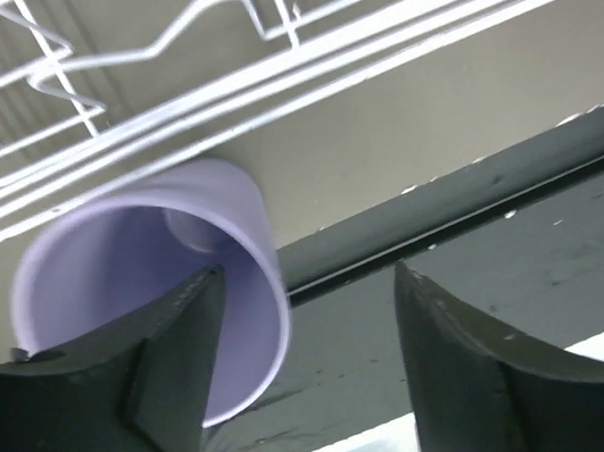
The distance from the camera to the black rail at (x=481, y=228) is 0.282 m.
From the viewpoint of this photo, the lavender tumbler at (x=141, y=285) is 0.217 m away.
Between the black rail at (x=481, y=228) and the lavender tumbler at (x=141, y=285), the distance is 0.205 m.
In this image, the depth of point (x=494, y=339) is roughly 0.083 m.
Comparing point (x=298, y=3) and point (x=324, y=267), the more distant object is point (x=324, y=267).
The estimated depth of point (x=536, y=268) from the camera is 0.290 m.
